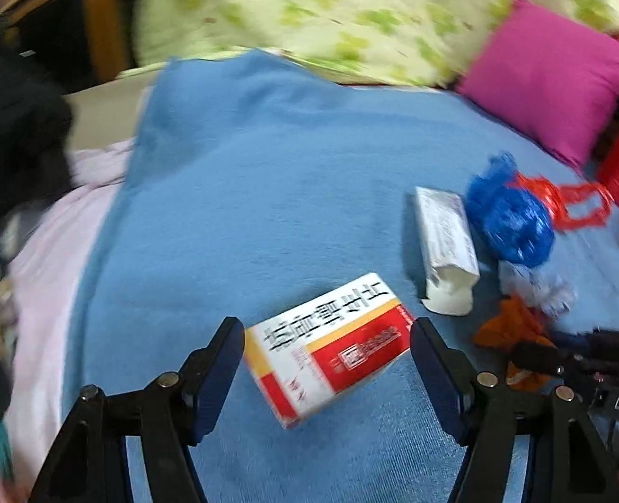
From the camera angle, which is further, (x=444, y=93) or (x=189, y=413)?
(x=444, y=93)

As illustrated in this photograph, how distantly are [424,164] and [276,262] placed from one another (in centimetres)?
21.9

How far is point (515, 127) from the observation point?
0.461 metres

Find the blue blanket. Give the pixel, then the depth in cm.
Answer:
(278, 187), 28.3 cm

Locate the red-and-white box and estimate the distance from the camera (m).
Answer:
[326,346], 0.126 m

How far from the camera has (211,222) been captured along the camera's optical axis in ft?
0.824

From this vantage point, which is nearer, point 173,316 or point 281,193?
point 173,316

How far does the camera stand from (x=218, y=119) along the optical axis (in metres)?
0.369

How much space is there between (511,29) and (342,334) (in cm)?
74.0

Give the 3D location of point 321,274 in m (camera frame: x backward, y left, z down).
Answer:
(-0.213, -0.008, 0.017)

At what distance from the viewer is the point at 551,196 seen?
21.6 cm

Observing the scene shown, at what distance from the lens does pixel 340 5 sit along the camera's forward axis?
58.1cm

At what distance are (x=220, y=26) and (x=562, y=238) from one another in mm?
863

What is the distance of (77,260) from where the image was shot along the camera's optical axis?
8.59 inches

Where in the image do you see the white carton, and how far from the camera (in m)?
(444,244), 0.208 m

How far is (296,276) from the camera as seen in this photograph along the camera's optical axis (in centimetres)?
21.2

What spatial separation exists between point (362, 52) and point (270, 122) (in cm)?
42.0

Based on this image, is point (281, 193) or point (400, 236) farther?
point (281, 193)

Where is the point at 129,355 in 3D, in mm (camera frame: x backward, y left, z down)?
(-164, 125, 71)

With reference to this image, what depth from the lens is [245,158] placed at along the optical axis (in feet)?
1.059
